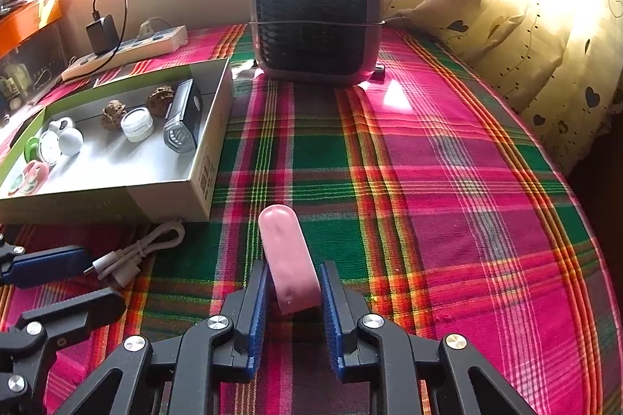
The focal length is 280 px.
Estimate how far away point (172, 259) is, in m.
0.136
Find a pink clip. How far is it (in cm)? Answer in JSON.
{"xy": [292, 268], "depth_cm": 10.7}
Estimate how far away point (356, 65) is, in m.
0.211
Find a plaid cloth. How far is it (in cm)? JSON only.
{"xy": [414, 179], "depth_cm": 16.5}
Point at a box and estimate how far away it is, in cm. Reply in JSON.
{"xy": [125, 195], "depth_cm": 12.7}
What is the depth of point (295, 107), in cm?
22.0
